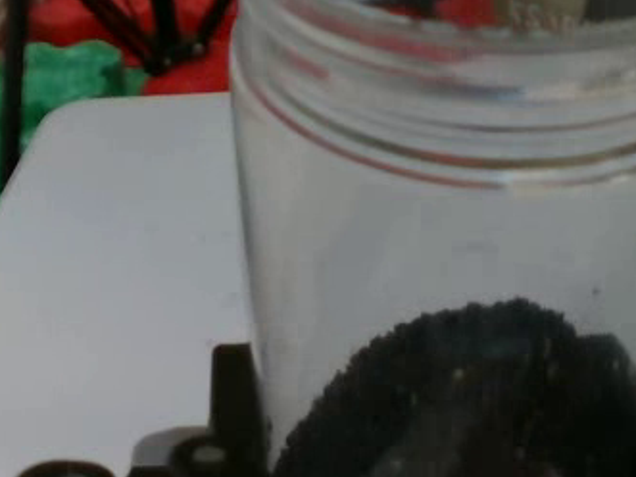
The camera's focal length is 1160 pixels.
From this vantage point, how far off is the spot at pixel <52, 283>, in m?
approximately 0.657 metres

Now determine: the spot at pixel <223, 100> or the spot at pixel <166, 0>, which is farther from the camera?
the spot at pixel <166, 0>

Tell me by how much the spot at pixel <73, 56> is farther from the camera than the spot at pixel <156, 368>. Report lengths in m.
approximately 0.434 metres

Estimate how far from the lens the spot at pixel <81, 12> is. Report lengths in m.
approximately 1.098 metres

